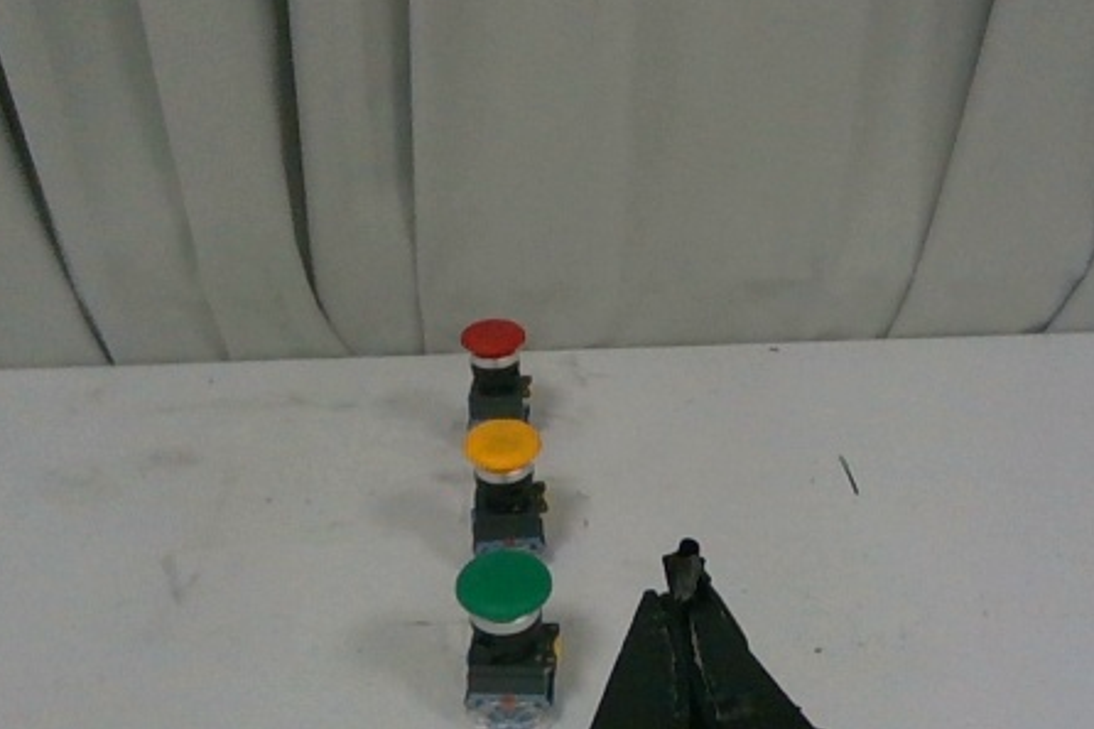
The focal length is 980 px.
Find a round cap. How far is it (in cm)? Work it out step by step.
Location: (501, 587)
Edges: (457, 586), (550, 586)
Span in the image = 550 − 457 = 93 px
Actual span ≈ 3.7 cm
Depth = focal length × actual span / span in the image = 980 × 3.7 / 93 = 39.0 cm
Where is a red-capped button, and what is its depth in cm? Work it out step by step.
Location: (486, 339)
Edges: (462, 339), (523, 339)
Span in the image = 523 − 462 = 61 px
Actual span ≈ 3.6 cm
Depth = focal length × actual span / span in the image = 980 × 3.6 / 61 = 57.8 cm
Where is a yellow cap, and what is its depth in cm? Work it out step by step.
Location: (501, 445)
Edges: (464, 447), (538, 447)
Span in the image = 538 − 464 = 74 px
Actual span ≈ 3.6 cm
Depth = focal length × actual span / span in the image = 980 × 3.6 / 74 = 47.7 cm
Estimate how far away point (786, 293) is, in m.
0.685
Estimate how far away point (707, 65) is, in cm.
58.2
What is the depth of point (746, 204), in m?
0.639
